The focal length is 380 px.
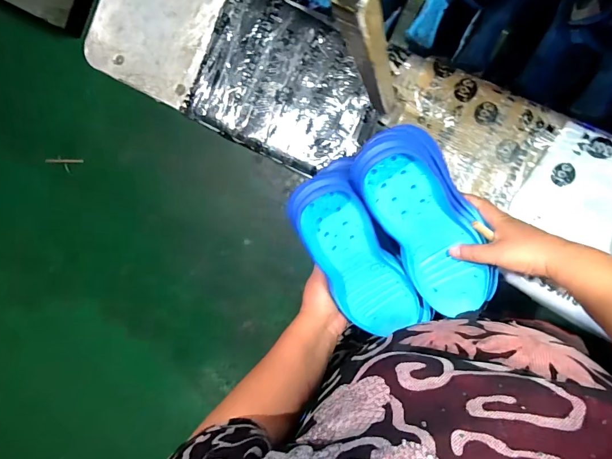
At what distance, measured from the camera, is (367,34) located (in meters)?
0.29

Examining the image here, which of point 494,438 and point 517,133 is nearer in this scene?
point 494,438

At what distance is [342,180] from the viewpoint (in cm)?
40.3

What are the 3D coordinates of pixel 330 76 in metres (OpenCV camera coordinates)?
(0.040, -0.240, 0.591)

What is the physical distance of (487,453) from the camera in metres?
0.20

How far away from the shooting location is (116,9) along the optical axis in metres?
0.69

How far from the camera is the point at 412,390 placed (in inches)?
9.68

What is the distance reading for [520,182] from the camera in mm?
530

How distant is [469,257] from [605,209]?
0.811ft

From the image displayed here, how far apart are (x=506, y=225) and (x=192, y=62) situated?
0.56 metres

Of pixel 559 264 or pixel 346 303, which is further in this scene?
pixel 346 303

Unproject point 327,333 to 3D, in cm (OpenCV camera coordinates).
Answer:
(2.8, 13.2, 47.9)

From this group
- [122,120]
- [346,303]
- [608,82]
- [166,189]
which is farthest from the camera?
[166,189]

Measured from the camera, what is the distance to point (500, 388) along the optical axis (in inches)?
9.45

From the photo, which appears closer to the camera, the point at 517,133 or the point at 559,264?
the point at 559,264

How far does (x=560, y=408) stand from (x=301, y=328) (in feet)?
0.99

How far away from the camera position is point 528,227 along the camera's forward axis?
424 mm

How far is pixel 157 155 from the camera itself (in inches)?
58.13

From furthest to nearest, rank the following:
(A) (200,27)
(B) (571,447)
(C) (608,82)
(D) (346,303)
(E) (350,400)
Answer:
(A) (200,27), (C) (608,82), (D) (346,303), (E) (350,400), (B) (571,447)

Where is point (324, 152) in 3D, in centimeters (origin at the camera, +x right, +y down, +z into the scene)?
(3.1, -12.3, 60.5)

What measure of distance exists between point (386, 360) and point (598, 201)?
1.449 ft

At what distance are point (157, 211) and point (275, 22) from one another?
3.779 feet

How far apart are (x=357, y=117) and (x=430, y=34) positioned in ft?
0.63
